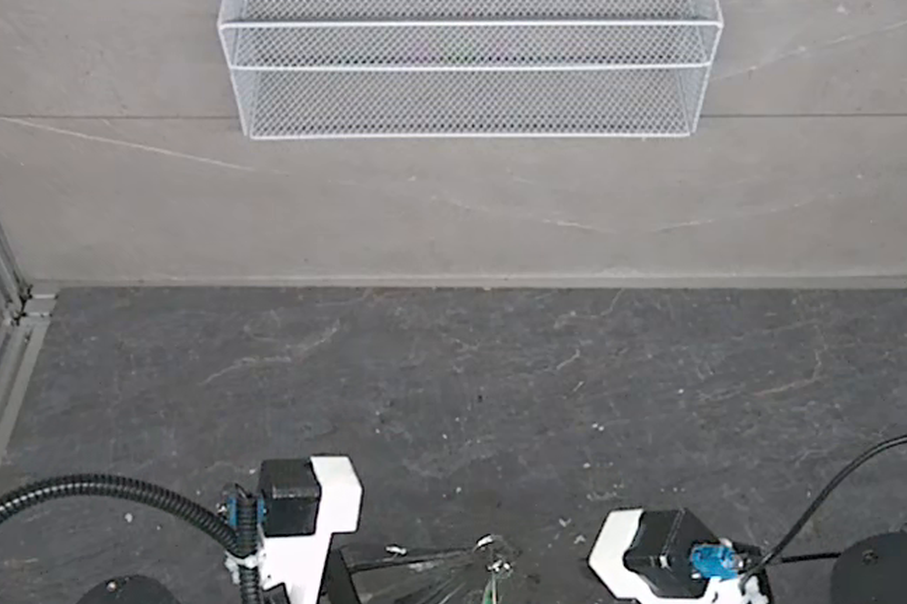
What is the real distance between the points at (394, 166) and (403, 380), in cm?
24.0
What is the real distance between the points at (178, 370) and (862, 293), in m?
0.81
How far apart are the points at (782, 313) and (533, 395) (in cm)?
32.6
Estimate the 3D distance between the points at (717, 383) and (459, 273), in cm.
33.6
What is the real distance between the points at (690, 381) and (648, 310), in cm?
11.7
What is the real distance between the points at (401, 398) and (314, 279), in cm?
22.6
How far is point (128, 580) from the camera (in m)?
0.50
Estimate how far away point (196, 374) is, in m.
1.15
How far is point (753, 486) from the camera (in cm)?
105.7
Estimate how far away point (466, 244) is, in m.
1.22
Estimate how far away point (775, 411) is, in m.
1.12
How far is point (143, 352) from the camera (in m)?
1.17
